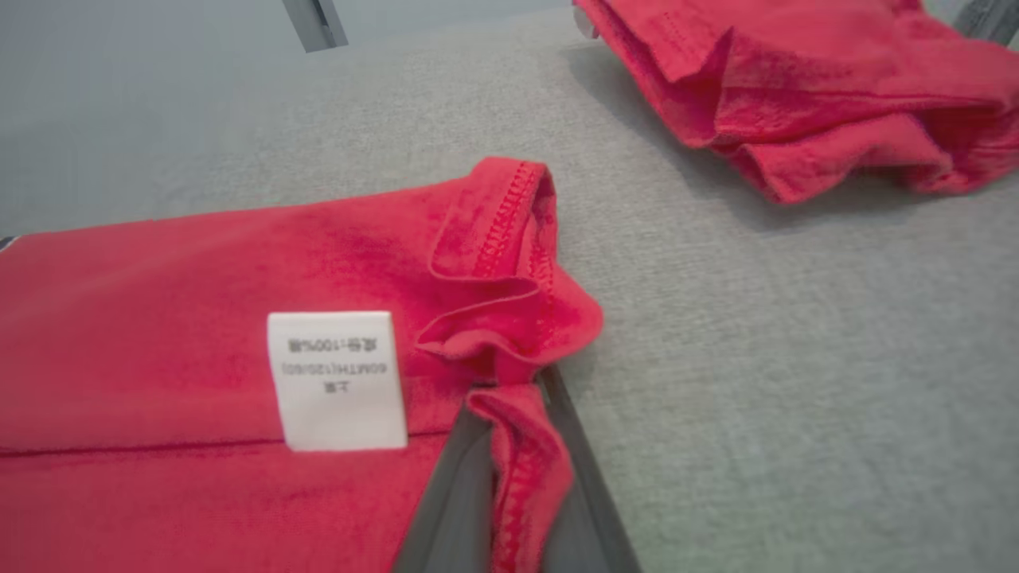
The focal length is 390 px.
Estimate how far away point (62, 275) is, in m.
0.126
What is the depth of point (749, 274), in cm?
11.0
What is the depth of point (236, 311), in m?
0.102
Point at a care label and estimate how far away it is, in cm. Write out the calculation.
Location: (330, 347)
Edges: (274, 384), (398, 376)
Size in the image = sqrt((398 - 274)**2 + (384 - 376)**2) = 124 px
True size ~ 2.6 cm
Depth = focal length * true size / size in the image = 390 * 2.6 / 124 = 8.2 cm
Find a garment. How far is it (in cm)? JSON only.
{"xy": [157, 482], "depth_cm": 8.4}
